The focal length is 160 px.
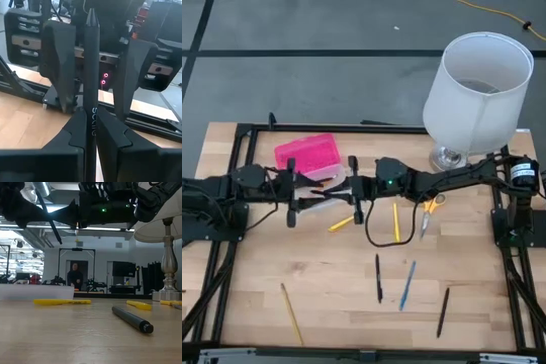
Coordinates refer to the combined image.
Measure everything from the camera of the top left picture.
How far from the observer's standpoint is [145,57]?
0.16m

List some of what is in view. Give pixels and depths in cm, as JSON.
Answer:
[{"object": "black pen", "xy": [90, 76], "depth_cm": 9.6}]

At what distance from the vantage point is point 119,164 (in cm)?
6.3

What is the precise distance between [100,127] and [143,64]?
0.10 metres

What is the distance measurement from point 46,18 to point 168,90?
12.252 feet

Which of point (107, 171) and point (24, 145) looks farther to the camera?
point (24, 145)

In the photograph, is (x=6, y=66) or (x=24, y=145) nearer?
(x=24, y=145)

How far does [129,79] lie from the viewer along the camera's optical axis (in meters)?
0.14

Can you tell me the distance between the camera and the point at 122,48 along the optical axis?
179 millimetres

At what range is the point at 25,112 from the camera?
1.314ft

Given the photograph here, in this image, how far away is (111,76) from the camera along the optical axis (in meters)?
0.20

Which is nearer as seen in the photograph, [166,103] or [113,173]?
[113,173]

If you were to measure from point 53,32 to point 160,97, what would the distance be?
322.6 centimetres

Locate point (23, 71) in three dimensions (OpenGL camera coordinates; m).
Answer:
(-0.247, 0.074, -0.583)

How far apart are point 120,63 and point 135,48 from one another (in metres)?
0.02

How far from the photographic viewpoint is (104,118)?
0.292ft

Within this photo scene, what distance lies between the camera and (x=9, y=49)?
0.17 metres

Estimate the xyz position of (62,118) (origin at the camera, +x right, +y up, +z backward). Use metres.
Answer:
(-0.076, -0.073, -0.422)
